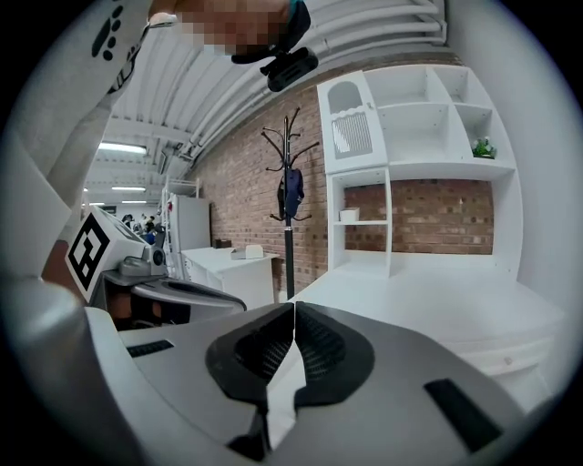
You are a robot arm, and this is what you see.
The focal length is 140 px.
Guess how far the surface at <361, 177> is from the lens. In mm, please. 654 mm.
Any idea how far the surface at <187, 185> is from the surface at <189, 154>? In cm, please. Just about 66.6 cm.
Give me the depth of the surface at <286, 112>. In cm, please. I'd say 109.6 cm.
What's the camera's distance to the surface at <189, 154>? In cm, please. Somewhere near 188.0 cm.
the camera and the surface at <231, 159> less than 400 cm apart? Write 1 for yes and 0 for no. 1
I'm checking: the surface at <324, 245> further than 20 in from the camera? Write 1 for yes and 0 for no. 1
